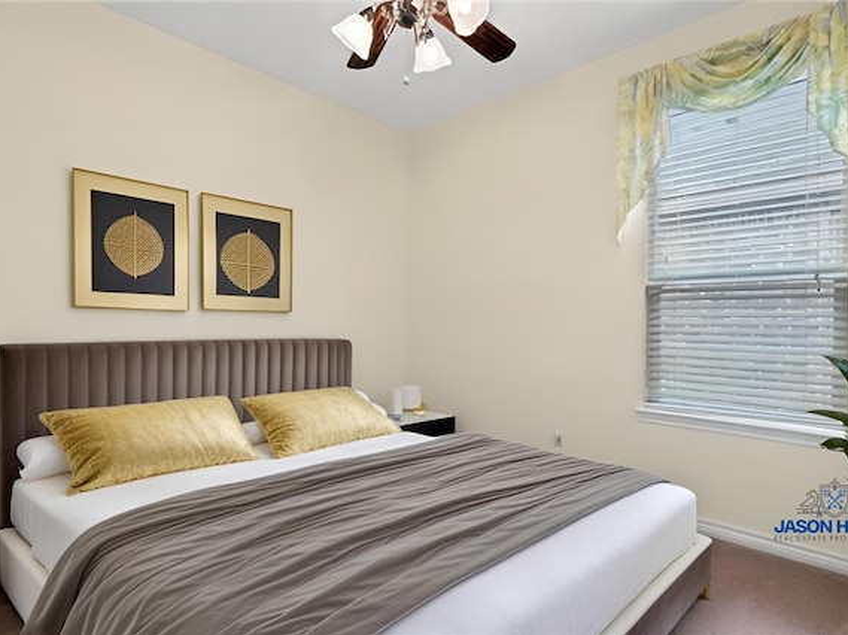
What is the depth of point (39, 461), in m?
2.328
